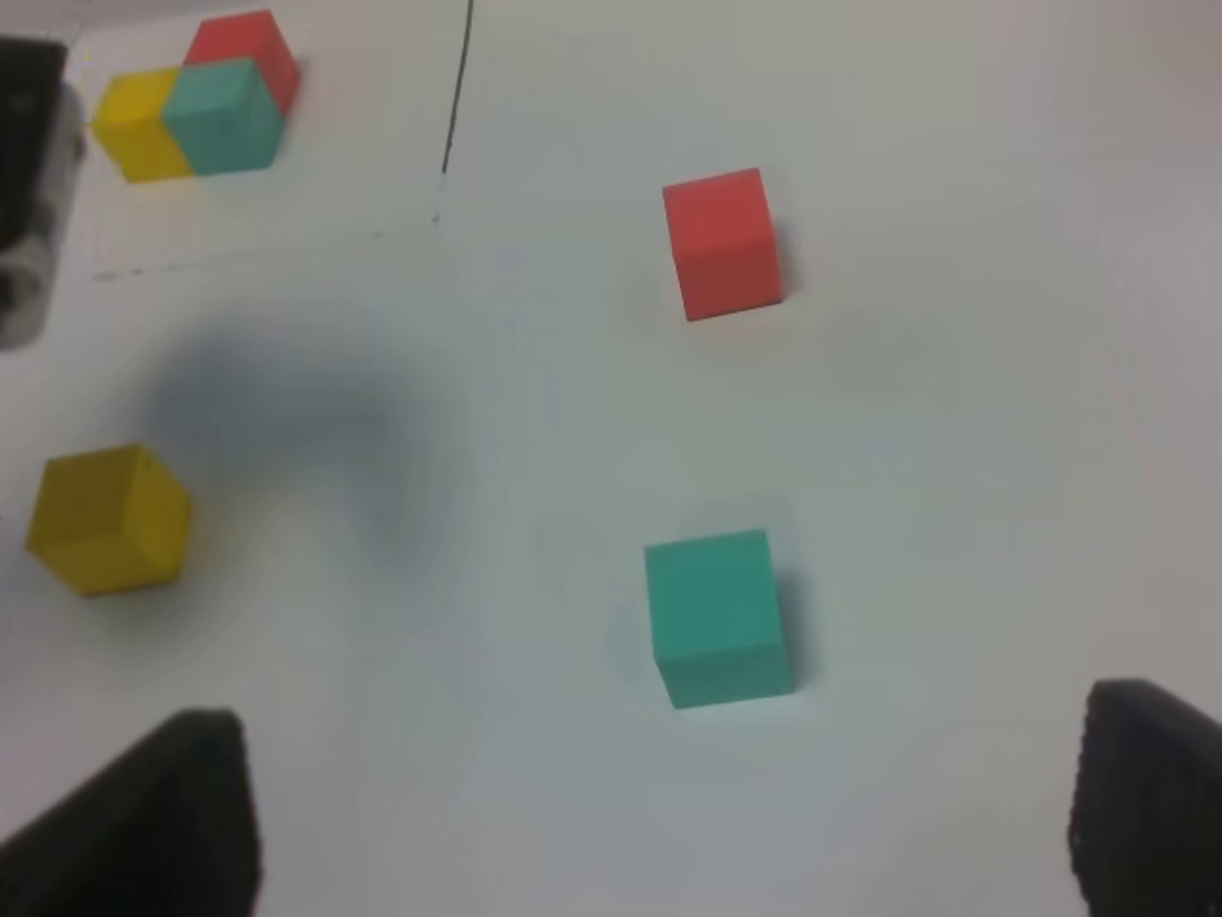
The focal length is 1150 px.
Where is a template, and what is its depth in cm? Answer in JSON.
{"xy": [191, 106], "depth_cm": 56.9}
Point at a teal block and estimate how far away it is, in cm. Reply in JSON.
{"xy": [716, 616], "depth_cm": 34.9}
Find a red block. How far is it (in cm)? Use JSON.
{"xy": [720, 239], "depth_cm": 44.7}
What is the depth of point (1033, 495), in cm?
39.4
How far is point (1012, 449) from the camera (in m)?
0.41
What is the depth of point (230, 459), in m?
0.47
